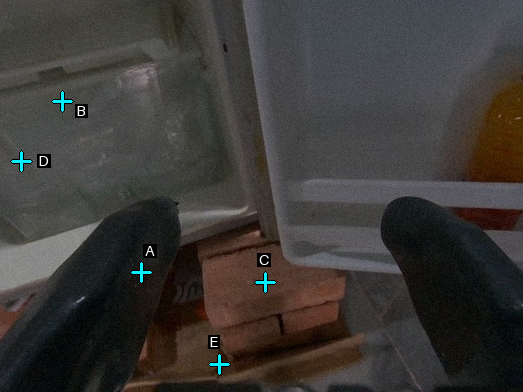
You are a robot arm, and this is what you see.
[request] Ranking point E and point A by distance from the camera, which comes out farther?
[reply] Point E.
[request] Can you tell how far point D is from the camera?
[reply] ~0.455 m.
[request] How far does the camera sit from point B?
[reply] ~0.417 m.
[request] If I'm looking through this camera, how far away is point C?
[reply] ~0.486 m.
